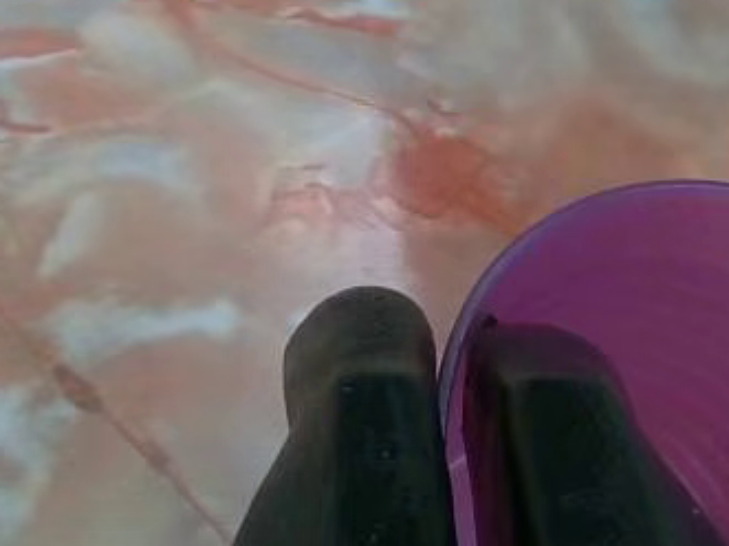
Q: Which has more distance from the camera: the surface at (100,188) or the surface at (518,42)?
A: The surface at (518,42).
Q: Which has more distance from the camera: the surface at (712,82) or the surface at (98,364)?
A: The surface at (712,82).
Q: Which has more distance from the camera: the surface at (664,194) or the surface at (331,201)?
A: The surface at (331,201).
